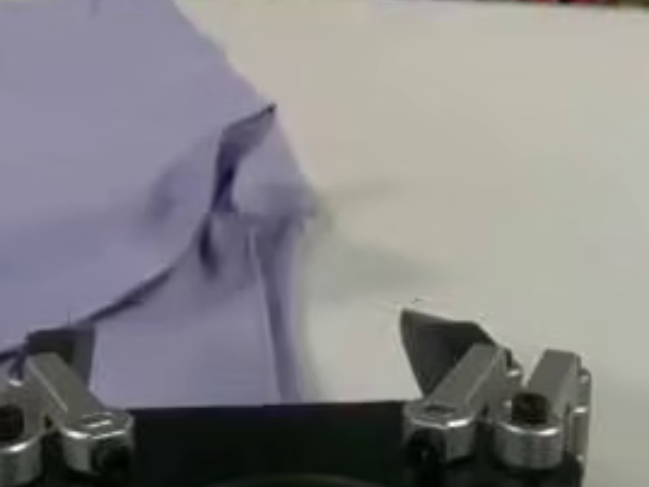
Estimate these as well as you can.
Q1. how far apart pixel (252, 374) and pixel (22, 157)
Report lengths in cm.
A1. 17.1

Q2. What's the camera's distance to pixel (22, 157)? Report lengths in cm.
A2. 36.5

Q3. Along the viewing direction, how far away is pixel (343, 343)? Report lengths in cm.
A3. 29.1

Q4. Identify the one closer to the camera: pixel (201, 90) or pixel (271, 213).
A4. pixel (271, 213)

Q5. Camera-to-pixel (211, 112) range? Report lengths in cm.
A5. 41.1

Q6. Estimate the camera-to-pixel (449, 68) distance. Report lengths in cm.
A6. 47.1

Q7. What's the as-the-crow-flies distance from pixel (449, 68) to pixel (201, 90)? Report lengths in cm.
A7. 14.8

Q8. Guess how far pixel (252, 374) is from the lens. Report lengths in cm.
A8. 27.4

